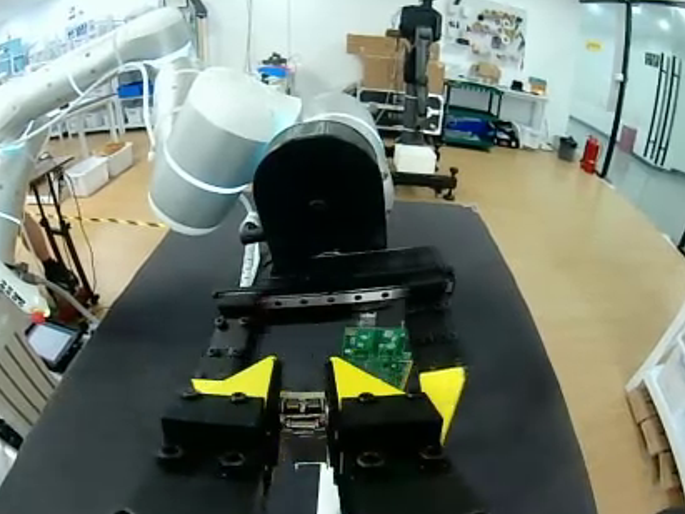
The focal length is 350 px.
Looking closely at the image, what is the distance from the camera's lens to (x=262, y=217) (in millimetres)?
180

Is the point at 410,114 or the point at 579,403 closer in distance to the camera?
the point at 579,403

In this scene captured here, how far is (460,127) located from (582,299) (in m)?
2.552

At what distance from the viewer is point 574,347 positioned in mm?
1348

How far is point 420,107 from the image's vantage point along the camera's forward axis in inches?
93.70

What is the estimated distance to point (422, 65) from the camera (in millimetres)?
2179

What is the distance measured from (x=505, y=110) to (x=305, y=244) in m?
4.534

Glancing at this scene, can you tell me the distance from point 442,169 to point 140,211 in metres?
2.517

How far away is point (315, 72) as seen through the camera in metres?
3.676

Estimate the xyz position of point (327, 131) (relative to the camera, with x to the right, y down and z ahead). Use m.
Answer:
(-0.007, -0.060, 0.161)

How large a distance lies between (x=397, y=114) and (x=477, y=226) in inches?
118.80

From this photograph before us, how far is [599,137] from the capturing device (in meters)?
3.374

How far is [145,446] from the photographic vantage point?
0.310 meters

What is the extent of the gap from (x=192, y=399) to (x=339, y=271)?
119 millimetres

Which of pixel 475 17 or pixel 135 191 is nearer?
pixel 135 191

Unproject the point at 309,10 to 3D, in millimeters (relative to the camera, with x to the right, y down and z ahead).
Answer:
(-332, -2761, 3259)

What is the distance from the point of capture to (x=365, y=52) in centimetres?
332.3

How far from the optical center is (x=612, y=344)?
133.7 centimetres

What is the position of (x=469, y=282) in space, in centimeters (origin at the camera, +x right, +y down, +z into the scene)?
(21.7, 4.6, 57.9)

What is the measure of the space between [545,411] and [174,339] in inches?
20.08

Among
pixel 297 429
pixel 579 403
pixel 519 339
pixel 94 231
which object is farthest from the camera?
pixel 94 231

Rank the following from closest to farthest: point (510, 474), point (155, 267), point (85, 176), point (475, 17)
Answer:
1. point (510, 474)
2. point (155, 267)
3. point (85, 176)
4. point (475, 17)

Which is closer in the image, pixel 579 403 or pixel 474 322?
pixel 474 322
